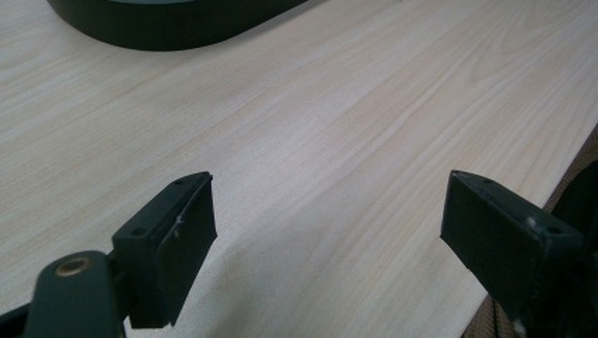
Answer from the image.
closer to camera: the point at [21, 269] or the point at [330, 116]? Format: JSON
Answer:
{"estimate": "point at [21, 269]"}
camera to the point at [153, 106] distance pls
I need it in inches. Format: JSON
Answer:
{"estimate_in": 6.2}
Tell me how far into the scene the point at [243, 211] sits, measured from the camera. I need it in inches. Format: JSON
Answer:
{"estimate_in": 5.5}
